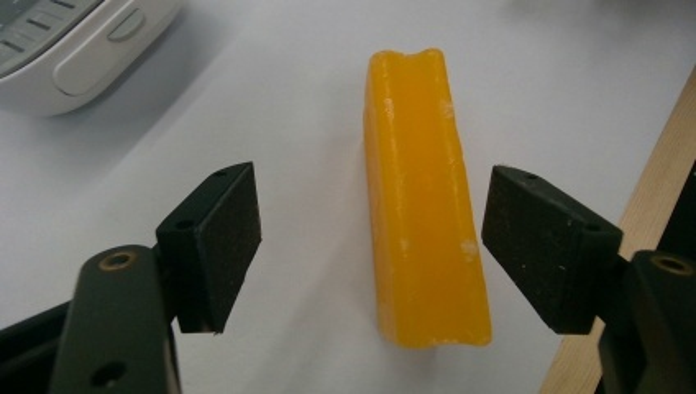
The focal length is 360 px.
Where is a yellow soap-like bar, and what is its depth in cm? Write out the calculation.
Position in the image: (425, 204)
Edge pixels: (408, 55), (436, 343)
Size in pixels = √((436 - 408)² + (343 - 55)²) = 289 px
Physical size ≈ 10.4 cm
Depth = focal length × physical size / size in pixels = 360 × 10.4 / 289 = 13.0 cm
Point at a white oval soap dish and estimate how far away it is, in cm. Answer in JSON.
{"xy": [73, 36], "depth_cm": 15.1}
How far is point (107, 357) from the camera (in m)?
0.051
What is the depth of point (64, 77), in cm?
15.6
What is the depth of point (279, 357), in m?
0.164
